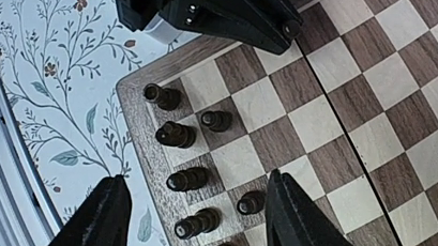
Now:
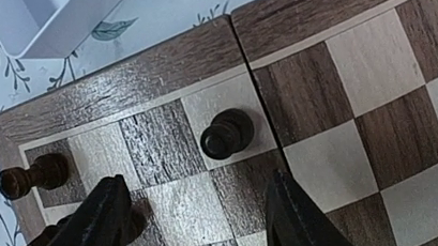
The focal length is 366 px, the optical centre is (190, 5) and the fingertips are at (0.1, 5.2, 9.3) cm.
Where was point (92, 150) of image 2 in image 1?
[198, 80]
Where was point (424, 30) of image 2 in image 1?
out of view
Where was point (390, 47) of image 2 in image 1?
[352, 1]
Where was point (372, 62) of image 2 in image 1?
[344, 8]
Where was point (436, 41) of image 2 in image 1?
out of view
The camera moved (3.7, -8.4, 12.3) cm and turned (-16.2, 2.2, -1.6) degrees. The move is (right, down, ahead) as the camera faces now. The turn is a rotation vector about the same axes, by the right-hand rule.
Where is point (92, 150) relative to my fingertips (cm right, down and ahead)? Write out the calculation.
Match in image 1: (198, 80)
Lens distortion: large, but it has little effect on this depth
Corrected for the turn = (198, 80) rotated by (16.2, -2.2, 1.6) degrees = (183, -25)
Disparity in y = -25 - 150 = -175 px
Pixels from centre = -25 - 5 = -30 px
Depth = (focal length × move down - pixels from centre × move ahead) / disparity = (366 × (-8.4) - (-30) × 12.3) / (-175) = (-3074.4 - (-369)) / (-175) = -2705.4 / (-175) = 15.5 cm
Right of the camera ≈ -4.5 cm
Down from the camera ≈ 6.6 cm
Offset = (right, down, depth) - fingertips = (-4.5, 6.6, 15.5) - (0.1, 5.2, 9.3) = (-4.6, 1.4, 6.2) cm
Between the fingers? no
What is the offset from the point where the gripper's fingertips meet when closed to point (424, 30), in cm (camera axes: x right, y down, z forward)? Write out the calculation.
Match in image 1: out of view, so can't triangulate
Depth by eye ≈ 11.4 cm
Right of the camera ≈ 8.5 cm
Down from the camera ≈ 0.9 cm
Offset = (right, down, depth) - fingertips = (8.5, 0.9, 11.4) - (0.1, 5.2, 9.3) = (8.4, -4.3, 2.1) cm
Between the fingers? no
